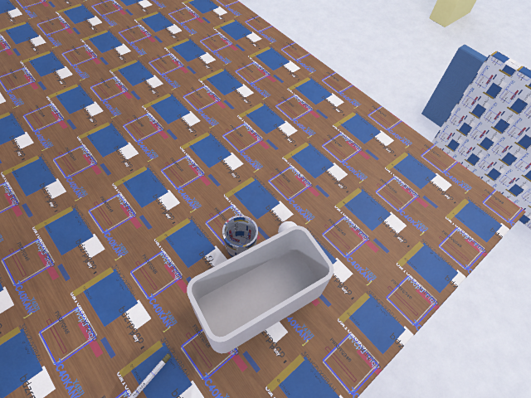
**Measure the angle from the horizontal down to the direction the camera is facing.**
57°

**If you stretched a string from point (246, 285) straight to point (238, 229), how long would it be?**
10.5 cm

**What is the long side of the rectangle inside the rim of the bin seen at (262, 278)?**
20.6 cm

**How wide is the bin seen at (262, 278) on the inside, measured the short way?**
9.3 cm

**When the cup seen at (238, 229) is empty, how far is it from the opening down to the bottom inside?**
6.3 cm

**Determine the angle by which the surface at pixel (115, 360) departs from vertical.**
90°

